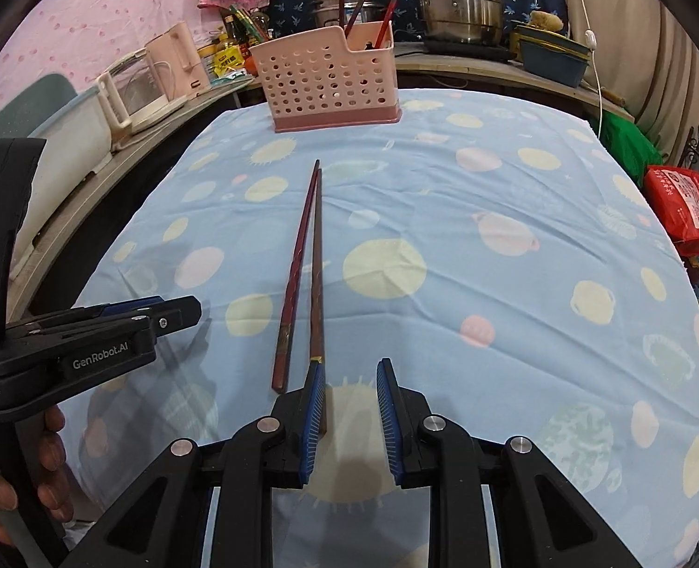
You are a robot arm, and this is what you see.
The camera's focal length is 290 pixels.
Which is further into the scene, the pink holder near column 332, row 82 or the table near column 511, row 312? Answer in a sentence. Looking at the pink holder near column 332, row 82 and the table near column 511, row 312, the one further back is the pink holder.
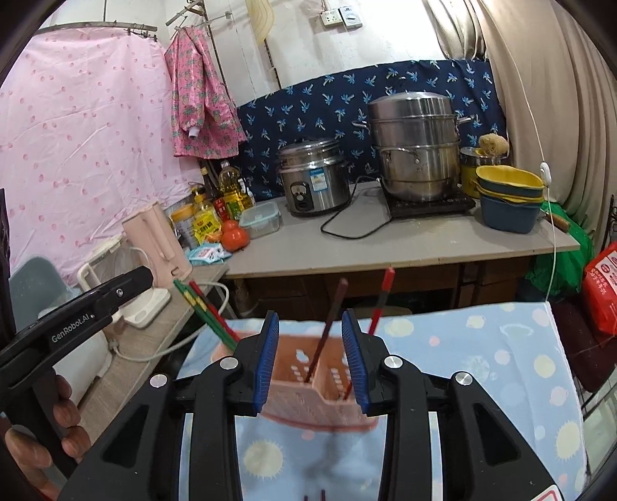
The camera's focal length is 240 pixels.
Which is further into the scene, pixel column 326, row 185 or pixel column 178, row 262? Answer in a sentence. Looking at pixel column 326, row 185 and pixel column 178, row 262, the one further back is pixel column 326, row 185.
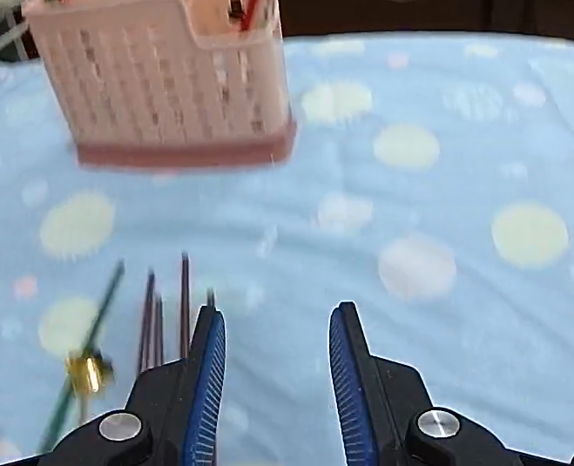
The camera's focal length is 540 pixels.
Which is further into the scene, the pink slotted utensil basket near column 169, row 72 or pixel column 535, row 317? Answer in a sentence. Looking at the pink slotted utensil basket near column 169, row 72 and pixel column 535, row 317, the one further back is the pink slotted utensil basket near column 169, row 72.
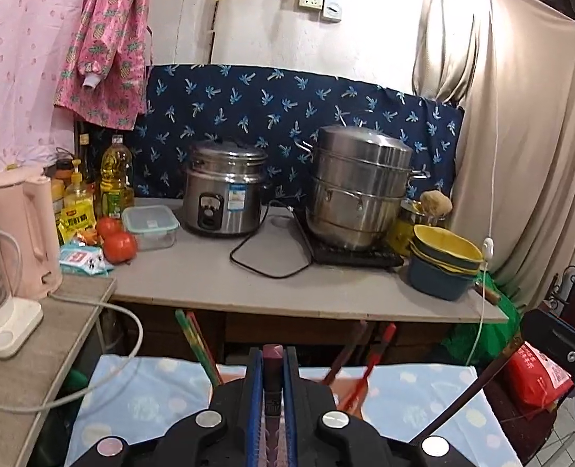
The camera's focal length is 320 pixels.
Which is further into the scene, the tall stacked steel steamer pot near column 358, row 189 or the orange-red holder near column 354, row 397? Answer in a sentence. Looking at the tall stacked steel steamer pot near column 358, row 189 and the orange-red holder near column 354, row 397, the one further back is the tall stacked steel steamer pot.
